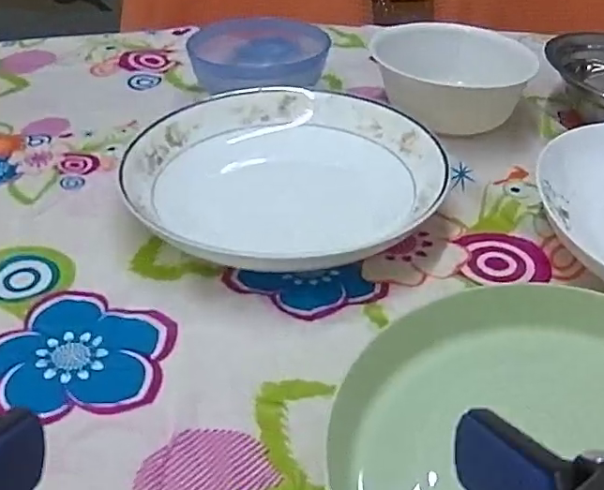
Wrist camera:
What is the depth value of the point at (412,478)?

Approximately 24.6 cm.

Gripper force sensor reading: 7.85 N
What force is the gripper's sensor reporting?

The gripper's sensor is reporting a force of 7.85 N.

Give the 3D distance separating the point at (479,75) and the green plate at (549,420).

Approximately 30.3 cm.

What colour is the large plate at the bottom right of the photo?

Pale green

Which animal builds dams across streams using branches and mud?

The beaver builds dams across streams using branches and mud.

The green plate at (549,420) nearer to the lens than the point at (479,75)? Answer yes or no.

Yes.

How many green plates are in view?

Just one

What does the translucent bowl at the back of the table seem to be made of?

Plastic

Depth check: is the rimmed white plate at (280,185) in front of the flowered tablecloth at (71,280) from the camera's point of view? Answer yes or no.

No.

